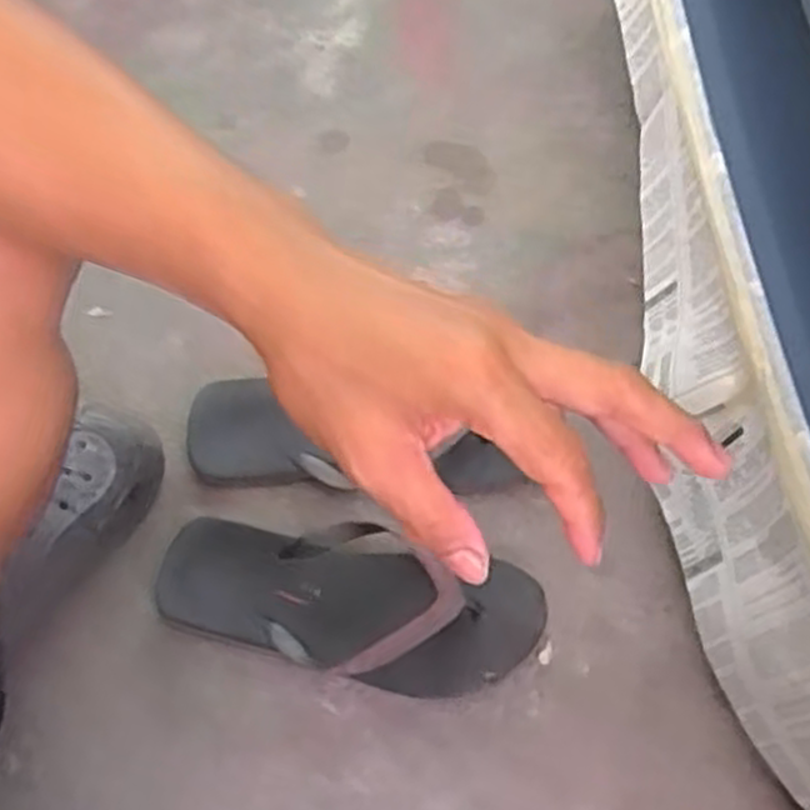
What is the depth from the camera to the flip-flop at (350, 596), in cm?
66.0
